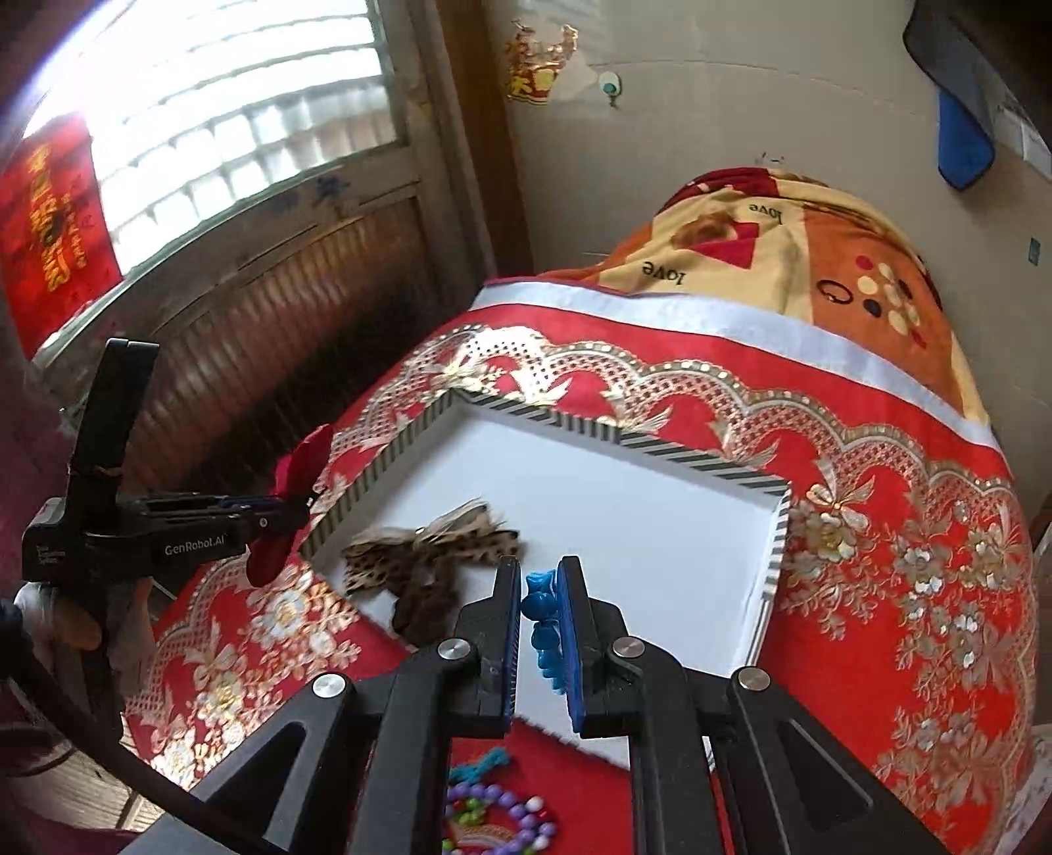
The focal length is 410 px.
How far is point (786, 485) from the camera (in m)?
0.26
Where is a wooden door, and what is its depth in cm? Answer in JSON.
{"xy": [276, 316], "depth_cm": 44.9}
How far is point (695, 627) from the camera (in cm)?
23.8
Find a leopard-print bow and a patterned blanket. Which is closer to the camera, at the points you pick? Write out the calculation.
Leopard-print bow: pixel (428, 552), depth ≈ 28.8 cm
Patterned blanket: pixel (789, 250), depth ≈ 38.4 cm
Compare the depths: 28.8 < 38.4
Answer: leopard-print bow
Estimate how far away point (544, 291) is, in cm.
47.4
